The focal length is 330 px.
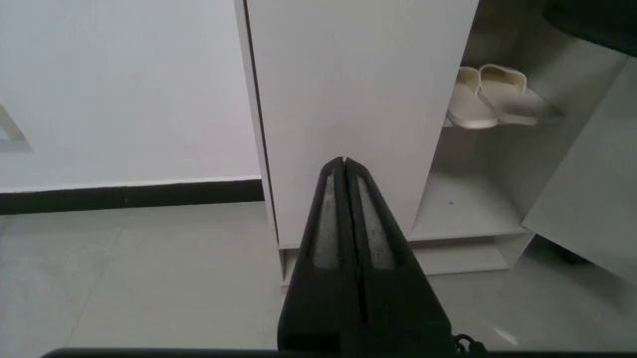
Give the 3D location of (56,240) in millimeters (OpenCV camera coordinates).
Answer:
(-627, 138, 774)

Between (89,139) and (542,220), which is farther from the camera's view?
(89,139)

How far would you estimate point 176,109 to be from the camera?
0.676 metres

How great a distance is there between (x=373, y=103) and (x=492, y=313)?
0.522 m

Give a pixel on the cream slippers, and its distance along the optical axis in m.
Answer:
(481, 96), 0.551 m

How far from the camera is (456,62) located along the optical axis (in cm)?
37.8

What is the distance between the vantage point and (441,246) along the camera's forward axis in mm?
748

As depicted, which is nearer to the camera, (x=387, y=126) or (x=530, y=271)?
(x=387, y=126)

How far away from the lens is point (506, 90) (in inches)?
22.07

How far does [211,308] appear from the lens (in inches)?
25.99

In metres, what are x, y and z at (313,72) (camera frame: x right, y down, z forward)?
(-0.007, -0.124, 0.367)

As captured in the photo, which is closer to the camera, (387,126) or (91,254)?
(387,126)

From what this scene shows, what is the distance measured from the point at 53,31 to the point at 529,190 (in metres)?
0.907

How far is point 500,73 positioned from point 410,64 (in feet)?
0.963

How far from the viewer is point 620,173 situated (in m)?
0.475

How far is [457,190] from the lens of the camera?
0.696 meters

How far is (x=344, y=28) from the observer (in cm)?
34.0

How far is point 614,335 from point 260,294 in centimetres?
69.5
